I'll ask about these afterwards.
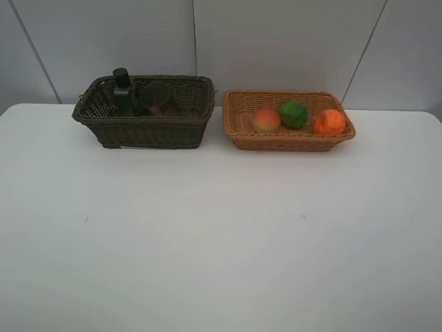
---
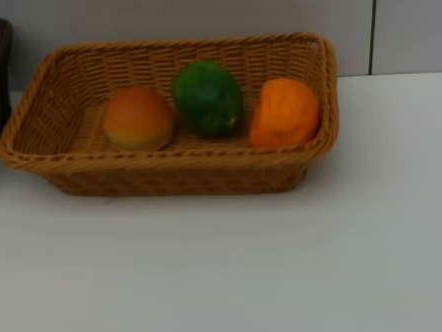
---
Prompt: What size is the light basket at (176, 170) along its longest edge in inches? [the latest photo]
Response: Looks like 11.9 inches.

